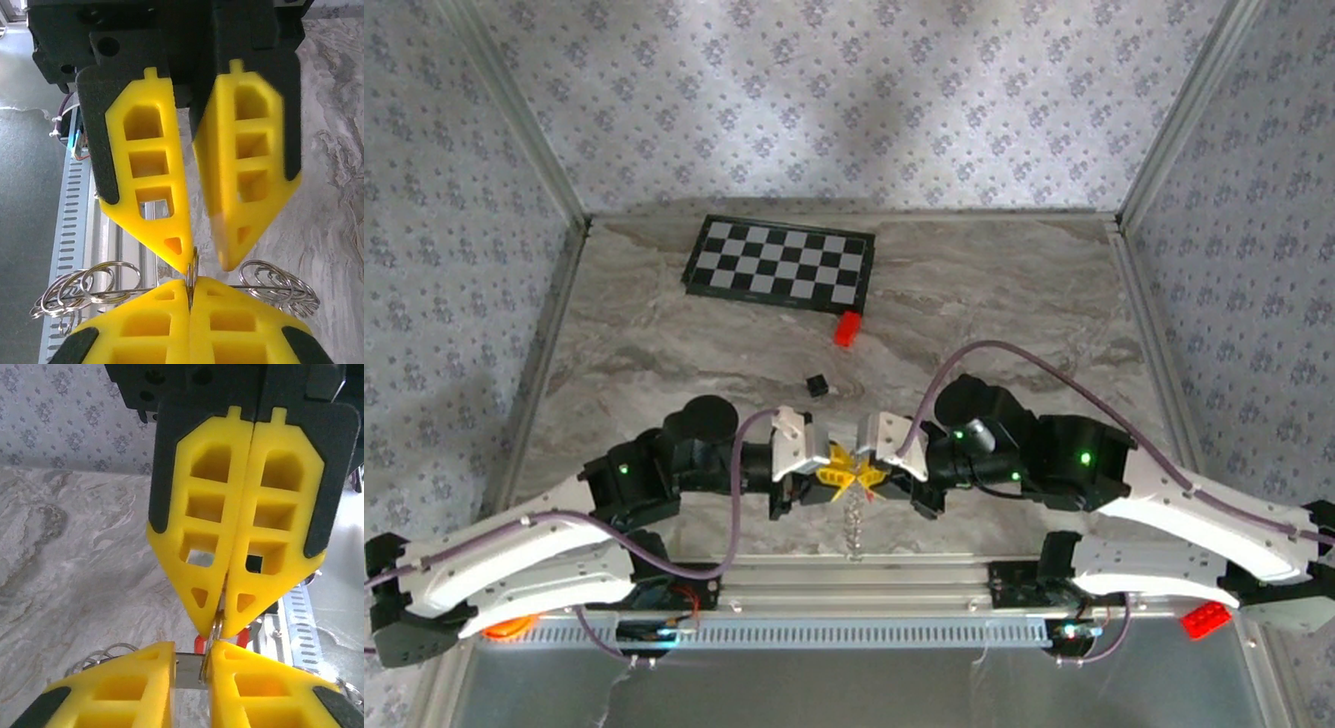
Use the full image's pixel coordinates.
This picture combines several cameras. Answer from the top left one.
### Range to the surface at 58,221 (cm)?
39.8 centimeters

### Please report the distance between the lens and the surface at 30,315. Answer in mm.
341 millimeters

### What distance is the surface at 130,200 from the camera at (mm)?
87 millimeters

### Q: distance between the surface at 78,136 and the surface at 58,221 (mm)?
131 millimeters

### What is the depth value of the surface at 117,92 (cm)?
8.3 centimeters

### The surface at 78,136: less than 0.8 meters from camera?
yep

